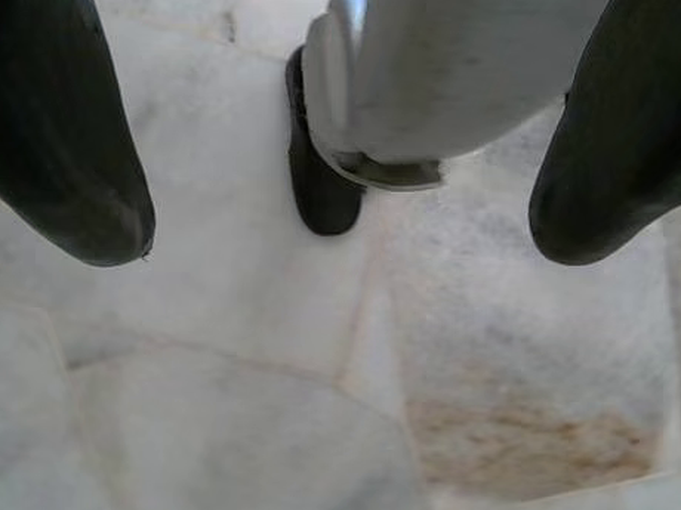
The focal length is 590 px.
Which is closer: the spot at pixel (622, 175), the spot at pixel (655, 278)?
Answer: The spot at pixel (622, 175).
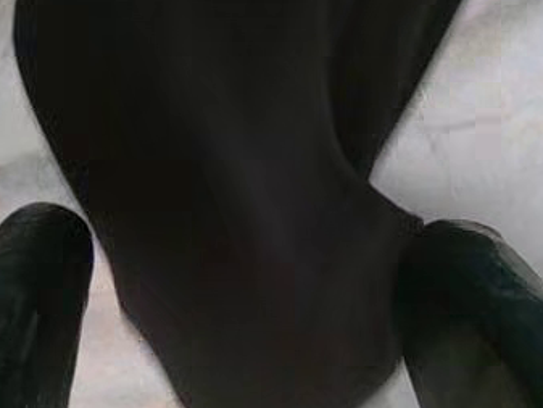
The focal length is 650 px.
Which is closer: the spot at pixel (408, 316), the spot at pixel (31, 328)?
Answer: The spot at pixel (31, 328).
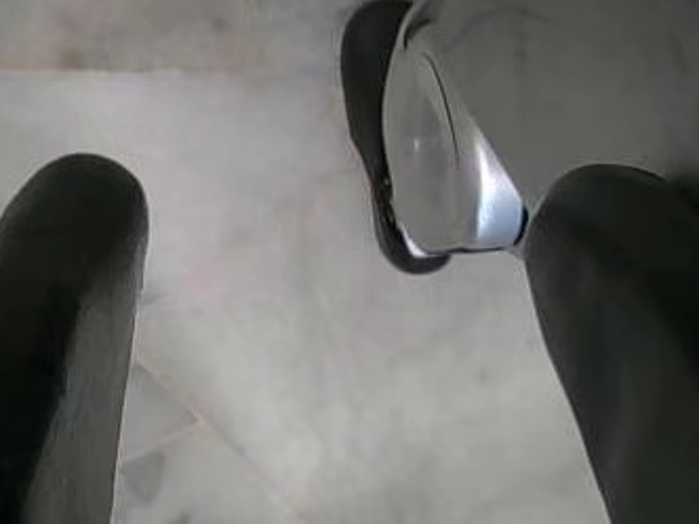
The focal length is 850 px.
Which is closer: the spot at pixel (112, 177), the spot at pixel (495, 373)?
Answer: The spot at pixel (112, 177).
